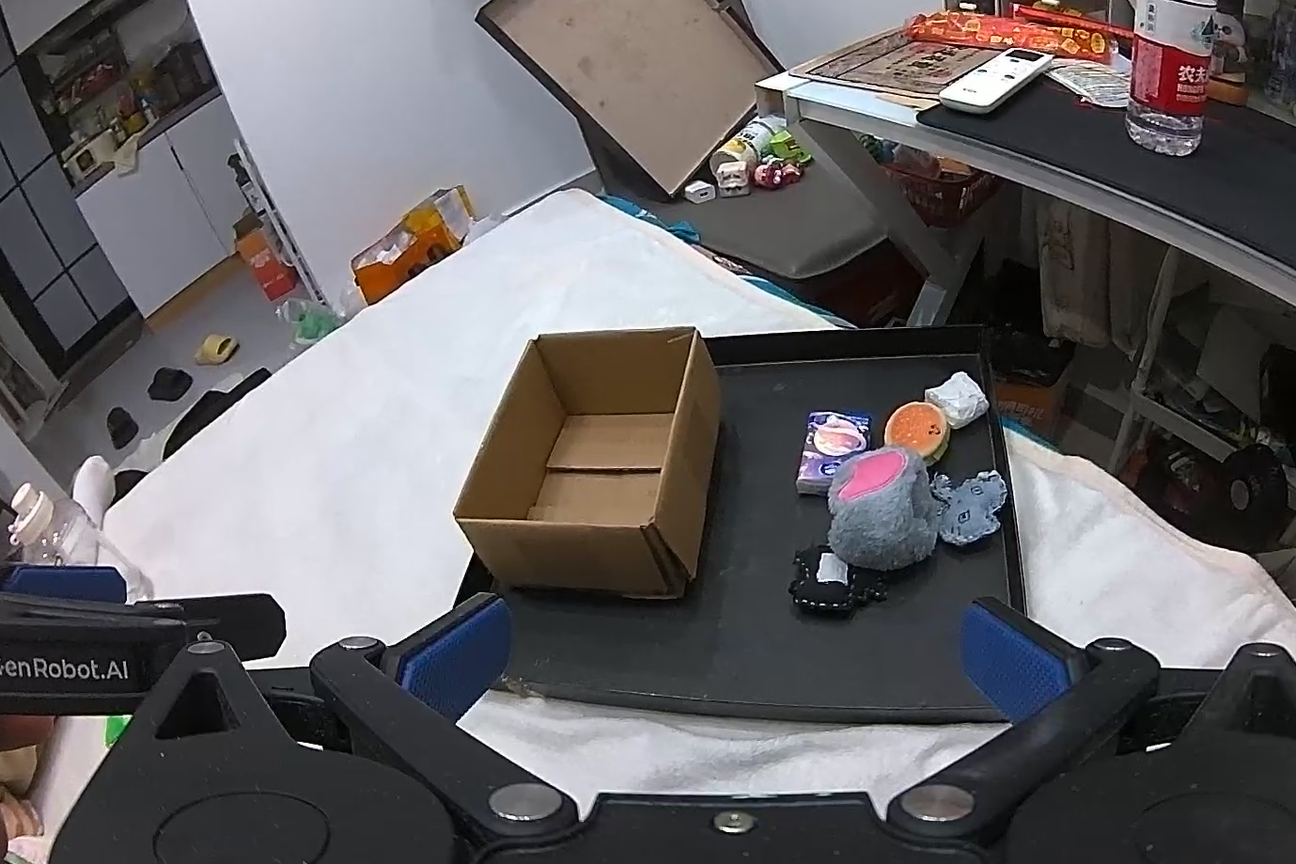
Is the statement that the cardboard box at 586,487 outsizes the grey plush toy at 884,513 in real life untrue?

No

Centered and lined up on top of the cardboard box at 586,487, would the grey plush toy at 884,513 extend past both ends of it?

No

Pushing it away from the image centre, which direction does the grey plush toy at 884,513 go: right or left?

Right

